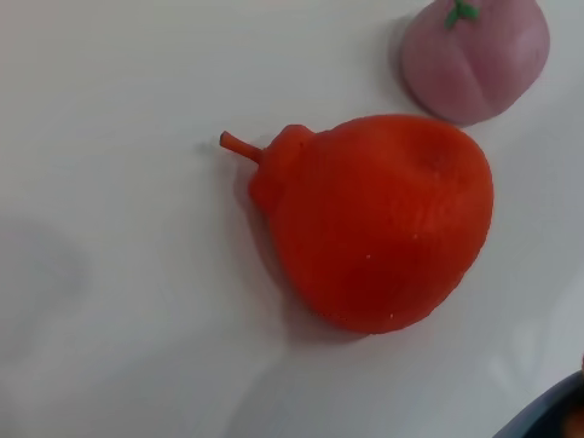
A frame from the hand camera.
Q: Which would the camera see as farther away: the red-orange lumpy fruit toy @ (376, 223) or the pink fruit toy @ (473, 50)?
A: The pink fruit toy.
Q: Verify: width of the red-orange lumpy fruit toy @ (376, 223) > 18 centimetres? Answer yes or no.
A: No.
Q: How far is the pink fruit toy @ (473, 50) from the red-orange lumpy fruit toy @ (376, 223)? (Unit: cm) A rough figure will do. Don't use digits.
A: Thirteen centimetres.
